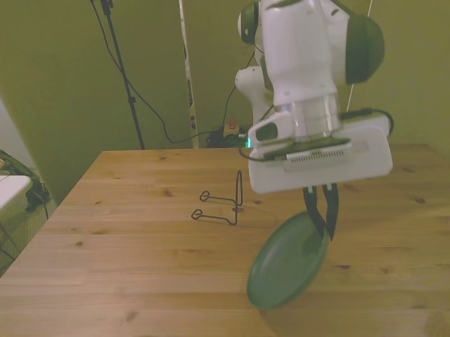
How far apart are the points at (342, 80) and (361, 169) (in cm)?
14.4
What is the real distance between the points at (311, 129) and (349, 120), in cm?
6.6
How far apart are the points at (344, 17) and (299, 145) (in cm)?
23.6
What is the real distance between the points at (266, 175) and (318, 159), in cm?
7.6
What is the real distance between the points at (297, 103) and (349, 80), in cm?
13.1
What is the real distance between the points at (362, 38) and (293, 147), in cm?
17.7
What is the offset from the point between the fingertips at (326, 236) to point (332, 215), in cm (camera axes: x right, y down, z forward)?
0.0, -3.7, -2.3
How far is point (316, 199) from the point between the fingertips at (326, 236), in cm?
7.0
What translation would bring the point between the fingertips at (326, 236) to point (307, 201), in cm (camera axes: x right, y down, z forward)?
-3.6, -5.8, -2.1
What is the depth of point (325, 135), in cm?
36.8
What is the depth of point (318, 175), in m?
0.391
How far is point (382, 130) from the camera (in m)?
0.357
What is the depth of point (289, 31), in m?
0.325
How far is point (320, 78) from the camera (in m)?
0.340
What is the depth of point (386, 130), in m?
0.358
